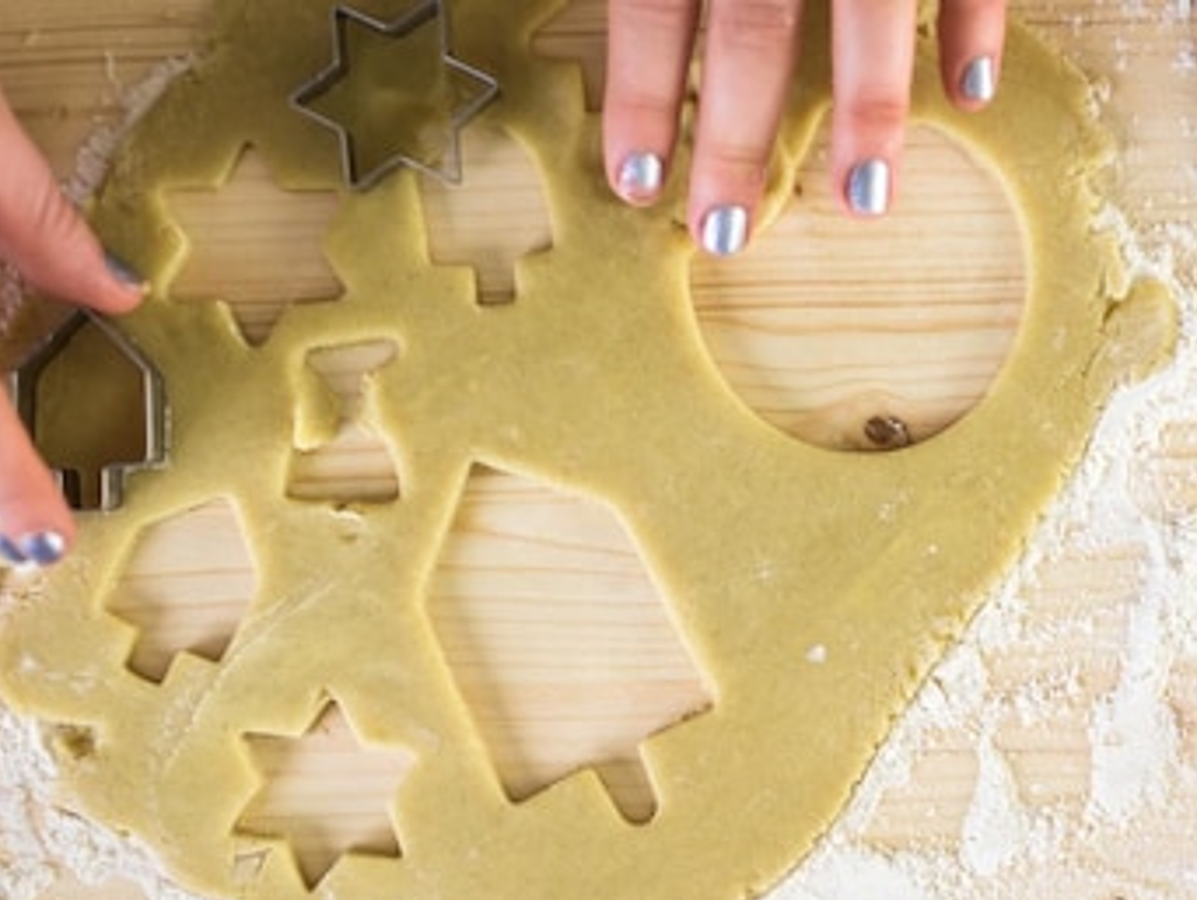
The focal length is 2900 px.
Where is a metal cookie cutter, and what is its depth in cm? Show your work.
Location: (152, 407)
Endpoints: (64, 320), (120, 506)
Size in pixels = √((120 - 64)² + (506 - 320)²) = 194 px
Actual size ≈ 4.0 cm
Depth = focal length · actual size / size in pixels = 2900 · 4.0 / 194 = 59.8 cm
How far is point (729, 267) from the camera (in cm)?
60.6
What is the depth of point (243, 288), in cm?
60.4
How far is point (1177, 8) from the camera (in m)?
0.61
